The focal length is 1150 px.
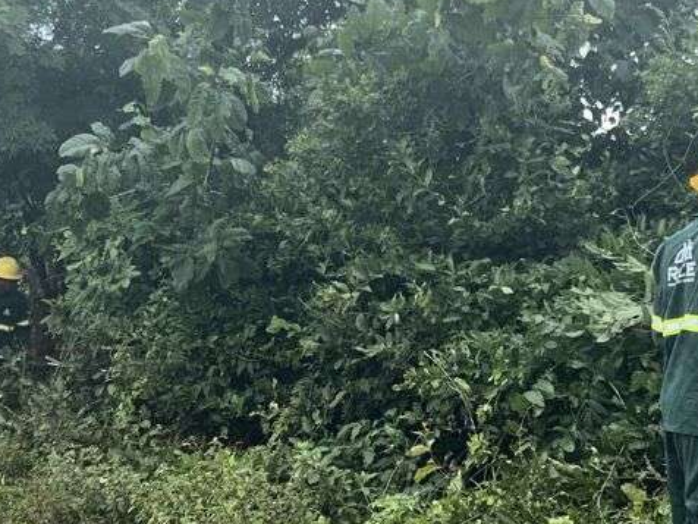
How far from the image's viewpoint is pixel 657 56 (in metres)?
6.40

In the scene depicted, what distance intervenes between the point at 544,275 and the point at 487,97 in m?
1.19

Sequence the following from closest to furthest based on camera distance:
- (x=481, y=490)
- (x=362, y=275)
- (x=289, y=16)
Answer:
(x=481, y=490)
(x=362, y=275)
(x=289, y=16)

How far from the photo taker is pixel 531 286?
5738mm

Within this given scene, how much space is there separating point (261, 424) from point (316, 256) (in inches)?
39.7

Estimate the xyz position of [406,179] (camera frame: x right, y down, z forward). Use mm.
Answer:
(326, -462, 6412)

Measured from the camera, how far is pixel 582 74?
23.4 feet

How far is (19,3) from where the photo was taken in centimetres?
803

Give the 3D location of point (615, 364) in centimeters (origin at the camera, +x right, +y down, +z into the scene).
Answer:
(120, 46, 516)

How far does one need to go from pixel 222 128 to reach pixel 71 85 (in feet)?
10.3

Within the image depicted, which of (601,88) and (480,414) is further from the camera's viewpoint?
(601,88)

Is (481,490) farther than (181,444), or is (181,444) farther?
(181,444)

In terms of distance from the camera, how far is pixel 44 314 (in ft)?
31.5

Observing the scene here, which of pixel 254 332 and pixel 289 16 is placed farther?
pixel 289 16

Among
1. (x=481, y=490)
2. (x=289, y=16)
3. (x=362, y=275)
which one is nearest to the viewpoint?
(x=481, y=490)

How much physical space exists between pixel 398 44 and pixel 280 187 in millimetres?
1176

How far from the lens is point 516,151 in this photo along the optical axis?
631cm

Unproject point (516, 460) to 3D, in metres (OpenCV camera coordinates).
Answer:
(0.76, 0.89, 5.24)

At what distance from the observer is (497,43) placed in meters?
5.99

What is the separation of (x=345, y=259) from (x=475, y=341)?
1185mm

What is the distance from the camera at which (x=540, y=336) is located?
5.33 m

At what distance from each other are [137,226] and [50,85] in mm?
2331

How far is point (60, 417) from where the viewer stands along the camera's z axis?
24.9 feet
